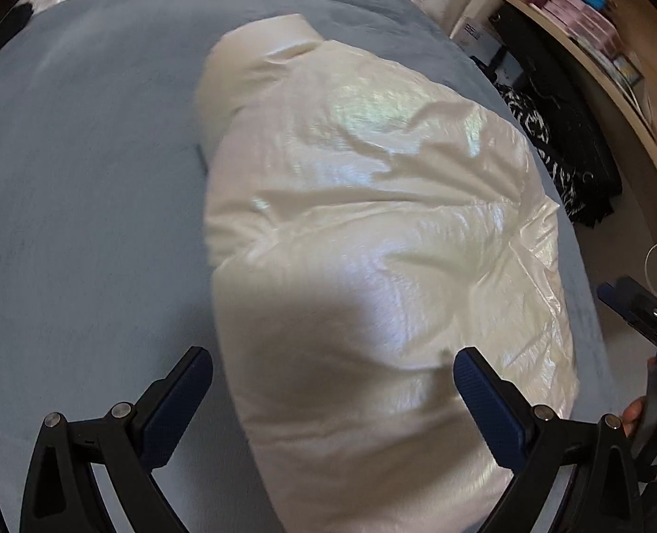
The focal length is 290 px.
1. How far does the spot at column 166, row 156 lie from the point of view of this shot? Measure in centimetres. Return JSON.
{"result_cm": 22.1}
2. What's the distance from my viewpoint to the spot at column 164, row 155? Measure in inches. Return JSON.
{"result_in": 8.7}
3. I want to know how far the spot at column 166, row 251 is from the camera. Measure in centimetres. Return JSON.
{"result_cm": 19.2}
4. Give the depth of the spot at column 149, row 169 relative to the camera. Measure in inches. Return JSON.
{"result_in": 8.3}
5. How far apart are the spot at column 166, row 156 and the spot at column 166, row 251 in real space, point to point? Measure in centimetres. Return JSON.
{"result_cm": 9.8}
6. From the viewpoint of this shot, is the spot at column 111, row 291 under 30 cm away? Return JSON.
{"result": true}
